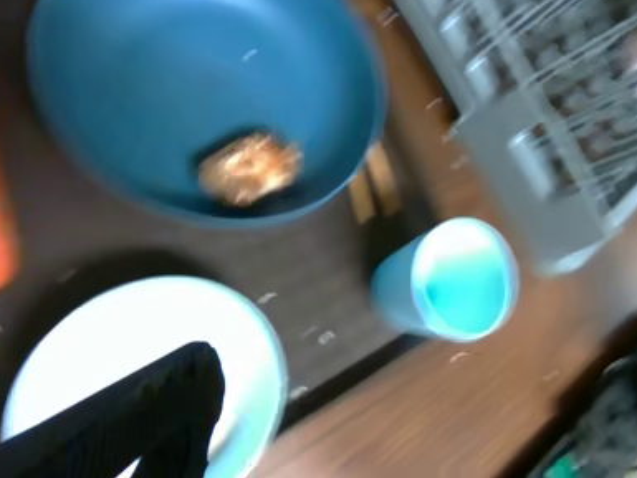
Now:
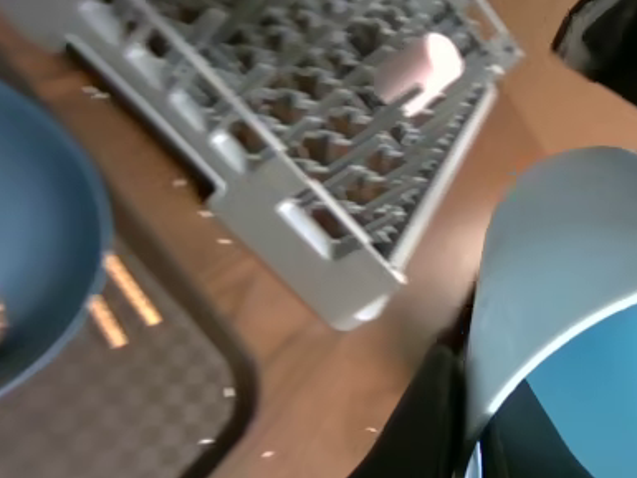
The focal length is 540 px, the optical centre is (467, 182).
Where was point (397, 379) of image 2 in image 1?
[584, 340]
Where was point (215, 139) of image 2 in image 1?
[471, 69]
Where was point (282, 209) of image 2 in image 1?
[515, 142]
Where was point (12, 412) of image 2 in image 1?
[289, 243]
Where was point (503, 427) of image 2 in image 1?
on the gripper
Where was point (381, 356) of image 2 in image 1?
[573, 313]
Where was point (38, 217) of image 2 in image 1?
[333, 101]
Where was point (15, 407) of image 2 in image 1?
[292, 240]
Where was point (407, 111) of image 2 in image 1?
out of view
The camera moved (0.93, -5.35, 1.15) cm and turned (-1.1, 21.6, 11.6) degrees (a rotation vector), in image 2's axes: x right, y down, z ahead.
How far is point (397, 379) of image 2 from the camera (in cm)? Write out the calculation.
Same point in image 1: (584, 340)
Lens distortion: small
Without the rotation = (584, 340) rotated by (1.1, -21.6, -11.6) degrees = (407, 320)
Shift in y = 320 - 379 = -59 px
Pixels from centre = 320 - 182 = 138 px
Depth = (focal length · move down - pixels from centre · move ahead) / shift = (540 · (-5.35) - 138 · 1.15) / (-59) = (-2889 - 158.7) / (-59) = -3047.7 / (-59) = 51.7 cm
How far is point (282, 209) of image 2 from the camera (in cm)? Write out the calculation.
Same point in image 1: (515, 142)
Lens distortion: small
Without the rotation = (515, 142) rotated by (1.1, -21.6, -11.6) degrees = (297, 142)
Shift in y = 142 - 209 = -67 px
Pixels from centre = 142 - 182 = -40 px
Depth = (focal length · move down - pixels from centre · move ahead) / shift = (540 · (-5.35) - (-40) · 1.15) / (-67) = (-2889 - (-46)) / (-67) = -2843 / (-67) = 42.4 cm
